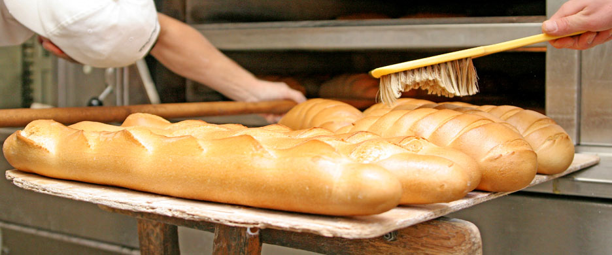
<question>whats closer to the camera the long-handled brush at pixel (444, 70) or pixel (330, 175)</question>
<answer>pixel (330, 175)</answer>
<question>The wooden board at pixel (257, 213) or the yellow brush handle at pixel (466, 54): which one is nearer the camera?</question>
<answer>wooden board</answer>
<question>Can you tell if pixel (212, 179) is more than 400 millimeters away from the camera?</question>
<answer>Yep</answer>
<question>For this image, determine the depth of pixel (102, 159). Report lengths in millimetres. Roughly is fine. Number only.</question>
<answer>1052</answer>
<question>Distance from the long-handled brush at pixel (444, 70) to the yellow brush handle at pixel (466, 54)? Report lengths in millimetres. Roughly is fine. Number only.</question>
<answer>45</answer>
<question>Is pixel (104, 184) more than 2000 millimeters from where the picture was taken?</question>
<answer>Nope</answer>
